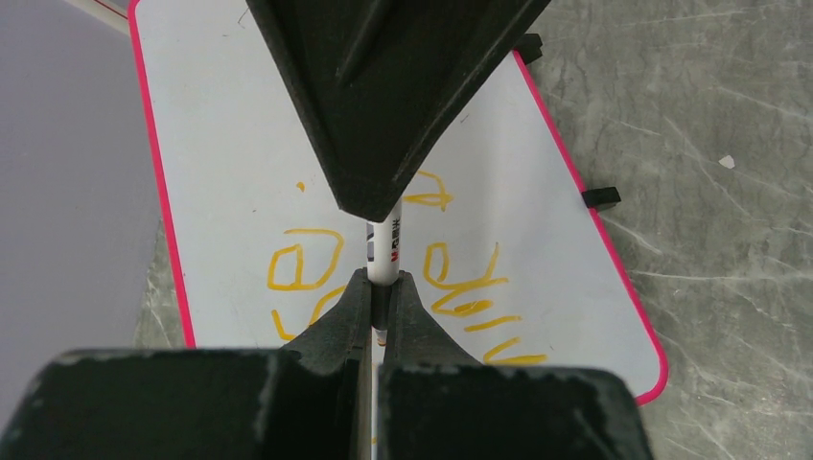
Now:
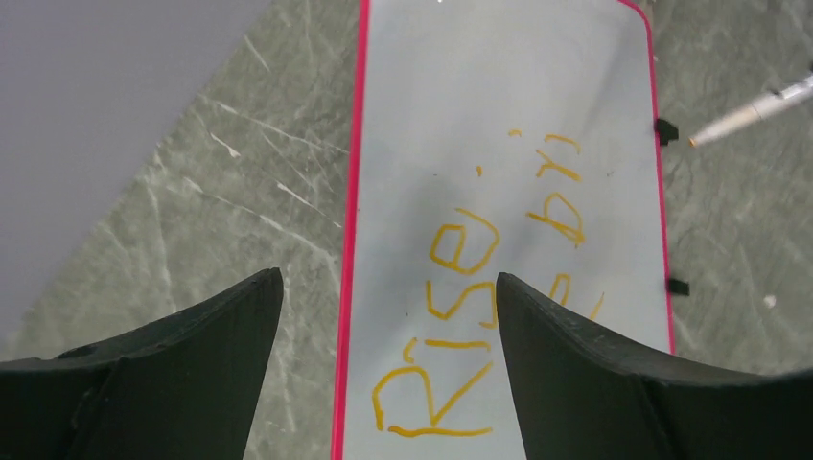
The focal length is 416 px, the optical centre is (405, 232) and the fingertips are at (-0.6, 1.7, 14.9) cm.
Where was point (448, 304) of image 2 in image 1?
[302, 324]
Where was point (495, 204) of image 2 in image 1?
[328, 209]
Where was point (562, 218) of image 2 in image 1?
[416, 189]
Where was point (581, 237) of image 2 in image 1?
[447, 197]
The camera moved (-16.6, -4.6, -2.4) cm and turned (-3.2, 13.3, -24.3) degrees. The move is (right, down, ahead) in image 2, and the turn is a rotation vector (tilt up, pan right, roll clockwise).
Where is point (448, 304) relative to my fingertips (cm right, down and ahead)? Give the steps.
In image 1: (302, 324)
Lens distortion: small
Corrected for the turn = (302, 324) rotated by (3.2, -13.3, 24.3) degrees = (168, 232)
Disparity in x = 168 − 448 = -280 px
Pixels from centre = 168 − 405 = -237 px
Depth = (focal length × move right − pixels from centre × move ahead) / disparity = (416 × (-16.6) − (-237) × (-2.4)) / (-280) = (-6905.6 − 568.8) / (-280) = -7474.4 / (-280) = 26.7 cm
Right of the camera = (x − centre x) × depth / focal length = (448 − 405) × 26.7 / 416 = 2.8 cm
Down from the camera = (y − centre y) × depth / focal length = (304 − 232) × 26.7 / 416 = 4.6 cm
From the fingertips = (right, down, depth) − fingertips = (2.8, 4.6, 26.7) − (-0.6, 1.7, 14.9) = (3.4, 2.9, 11.8) cm
If I closed now, would that point be between the fingertips? no
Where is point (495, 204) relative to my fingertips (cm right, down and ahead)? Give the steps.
In image 1: (328, 209)
Lens distortion: small
Corrected for the turn = (328, 209) rotated by (3.2, -13.3, 24.3) degrees = (247, 130)
Disparity in x = 247 − 495 = -248 px
Pixels from centre = 247 − 405 = -158 px
Depth = (focal length × move right − pixels from centre × move ahead) / disparity = (416 × (-16.6) − (-158) × (-2.4)) / (-248) = (-6905.6 − 379.2) / (-248) = -7284.8 / (-248) = 29.4 cm
Right of the camera = (x − centre x) × depth / focal length = (495 − 405) × 29.4 / 416 = 6.4 cm
Down from the camera = (y − centre y) × depth / focal length = (204 − 232) × 29.4 / 416 = -2.0 cm
From the fingertips = (right, down, depth) − fingertips = (6.4, -2.0, 29.4) − (-0.6, 1.7, 14.9) = (7.0, -3.7, 14.5) cm
If I closed now, would that point be between the fingertips? no
